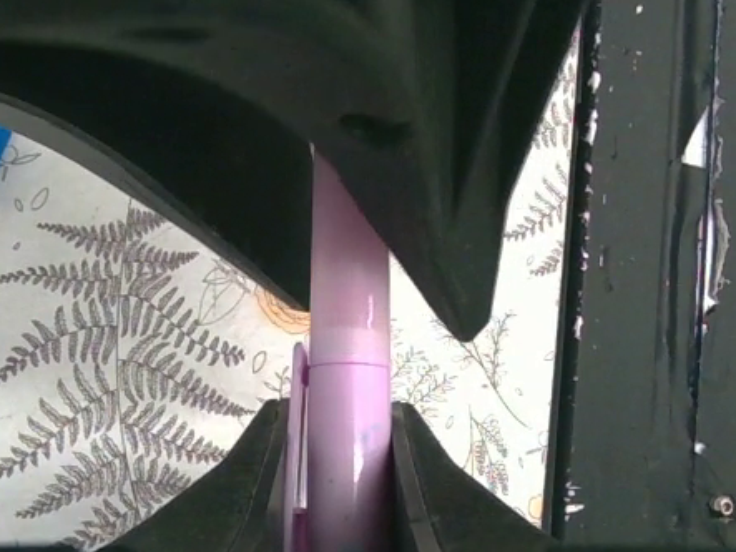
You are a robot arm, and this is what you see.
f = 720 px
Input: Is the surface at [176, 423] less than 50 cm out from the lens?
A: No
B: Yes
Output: B: Yes
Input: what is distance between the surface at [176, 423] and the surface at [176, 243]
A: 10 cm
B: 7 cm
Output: B: 7 cm
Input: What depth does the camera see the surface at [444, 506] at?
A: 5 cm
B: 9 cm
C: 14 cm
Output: B: 9 cm
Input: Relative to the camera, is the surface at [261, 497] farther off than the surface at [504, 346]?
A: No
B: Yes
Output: A: No
